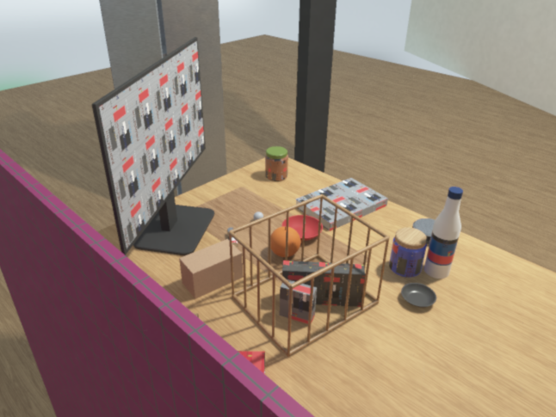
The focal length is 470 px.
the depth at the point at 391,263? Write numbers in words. one hundred fifteen centimetres
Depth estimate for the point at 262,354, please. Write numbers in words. ninety centimetres
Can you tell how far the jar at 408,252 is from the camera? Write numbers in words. one hundred ten centimetres
